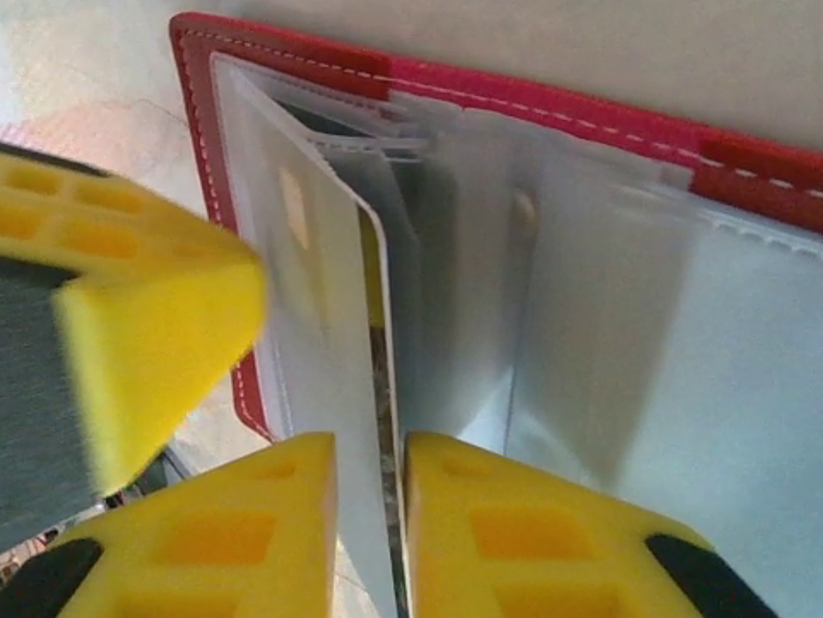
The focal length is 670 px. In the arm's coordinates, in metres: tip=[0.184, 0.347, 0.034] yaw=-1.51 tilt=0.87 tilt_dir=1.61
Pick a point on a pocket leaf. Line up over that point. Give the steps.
Pocket leaf: at (315, 297)
Going straight down, the gripper lands at: (381, 458)
Offset right in the picture ~ -0.020 m
Offset up in the picture ~ 0.015 m
Picture right, in the arm's axes = (cos(yaw), sin(yaw)) = (cos(-1.51), sin(-1.51)) = (0.061, -0.998)
Picture up, in the arm's axes = (-sin(yaw), cos(yaw)) = (0.998, 0.061)
Move = offset right * picture right + offset up * picture up = -0.020 * (0.061, -0.998) + 0.015 * (0.998, 0.061) = (0.014, 0.021) m
New position = tip + move = (0.184, 0.347) + (0.014, 0.021) = (0.198, 0.368) m
Distance to move = sqrt(0.014**2 + 0.021**2) = 0.025 m
Lined up already (within 0.02 m)? 0.025 >= 0.02, so no
